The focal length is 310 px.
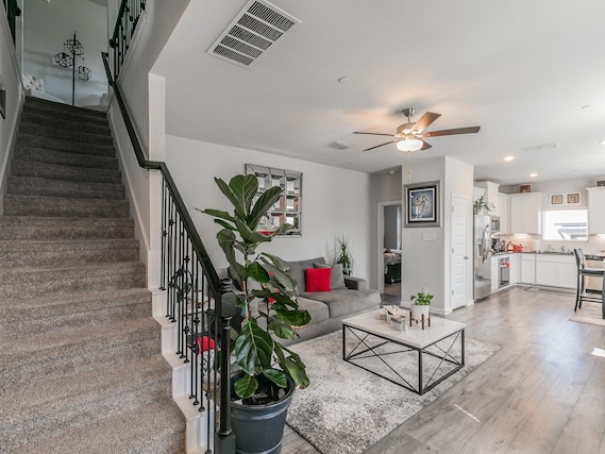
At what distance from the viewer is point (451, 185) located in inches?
216

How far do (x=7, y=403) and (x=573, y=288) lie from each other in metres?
9.63

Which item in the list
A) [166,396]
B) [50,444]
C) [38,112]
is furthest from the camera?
[38,112]

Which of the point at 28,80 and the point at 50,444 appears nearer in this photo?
the point at 50,444

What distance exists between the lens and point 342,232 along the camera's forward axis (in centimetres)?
639

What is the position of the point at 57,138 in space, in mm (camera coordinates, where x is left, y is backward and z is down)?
(2771, -3438, -999)

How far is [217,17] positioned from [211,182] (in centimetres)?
285

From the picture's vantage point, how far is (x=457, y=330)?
3.14m

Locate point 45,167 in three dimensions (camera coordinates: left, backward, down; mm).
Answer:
(2537, -2988, -586)

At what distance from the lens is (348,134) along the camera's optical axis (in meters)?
4.20

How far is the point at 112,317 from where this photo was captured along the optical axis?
218cm

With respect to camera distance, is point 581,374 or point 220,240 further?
point 581,374

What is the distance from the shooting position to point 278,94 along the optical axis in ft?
9.80

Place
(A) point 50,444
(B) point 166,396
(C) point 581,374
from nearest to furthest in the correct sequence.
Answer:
(A) point 50,444 < (B) point 166,396 < (C) point 581,374

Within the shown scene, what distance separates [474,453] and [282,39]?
298cm

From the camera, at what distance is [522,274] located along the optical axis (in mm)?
8089

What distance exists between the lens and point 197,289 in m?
1.83

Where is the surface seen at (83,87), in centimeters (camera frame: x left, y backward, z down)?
(437, -607, -278)

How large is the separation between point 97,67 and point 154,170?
5.53m

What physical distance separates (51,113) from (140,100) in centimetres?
201

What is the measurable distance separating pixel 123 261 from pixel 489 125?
4277 mm

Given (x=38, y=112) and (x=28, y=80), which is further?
(x=28, y=80)

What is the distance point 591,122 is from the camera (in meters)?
3.74
